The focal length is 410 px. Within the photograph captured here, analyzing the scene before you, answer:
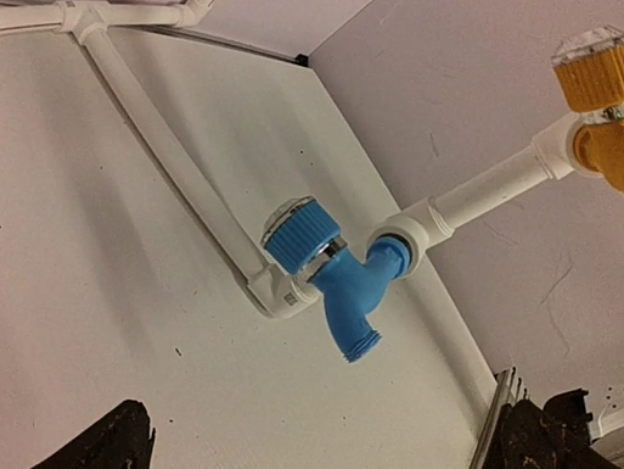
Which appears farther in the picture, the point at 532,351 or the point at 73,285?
the point at 532,351

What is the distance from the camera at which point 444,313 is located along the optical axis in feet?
2.144

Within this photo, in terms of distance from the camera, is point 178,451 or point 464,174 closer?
point 178,451

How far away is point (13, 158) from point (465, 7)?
0.708m

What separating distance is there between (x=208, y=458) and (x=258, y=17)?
0.612 meters

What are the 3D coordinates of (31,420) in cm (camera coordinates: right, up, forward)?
(-16.7, -11.1, 19.1)

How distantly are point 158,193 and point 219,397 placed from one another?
18.3 centimetres

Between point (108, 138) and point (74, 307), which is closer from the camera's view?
point (74, 307)

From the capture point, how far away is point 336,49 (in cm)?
76.4

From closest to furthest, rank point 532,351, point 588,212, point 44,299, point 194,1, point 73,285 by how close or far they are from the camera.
1. point 44,299
2. point 73,285
3. point 194,1
4. point 588,212
5. point 532,351

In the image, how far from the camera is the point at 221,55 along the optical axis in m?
0.548

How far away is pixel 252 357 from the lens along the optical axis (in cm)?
34.2

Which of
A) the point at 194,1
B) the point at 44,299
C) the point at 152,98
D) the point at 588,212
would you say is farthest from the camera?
the point at 588,212

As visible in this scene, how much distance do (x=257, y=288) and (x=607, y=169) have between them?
29.4 cm

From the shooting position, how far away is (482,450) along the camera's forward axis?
526 mm

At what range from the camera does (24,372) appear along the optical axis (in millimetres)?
203

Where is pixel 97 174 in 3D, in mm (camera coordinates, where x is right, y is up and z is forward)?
(-179, 48, 313)

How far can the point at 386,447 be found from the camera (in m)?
0.399

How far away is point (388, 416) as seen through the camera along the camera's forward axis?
429 mm

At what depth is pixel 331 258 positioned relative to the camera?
8.18 inches

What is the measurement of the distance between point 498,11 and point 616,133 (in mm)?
611

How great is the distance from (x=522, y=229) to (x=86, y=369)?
0.666m

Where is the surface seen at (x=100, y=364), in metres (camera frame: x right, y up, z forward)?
(-0.141, -0.087, 0.243)
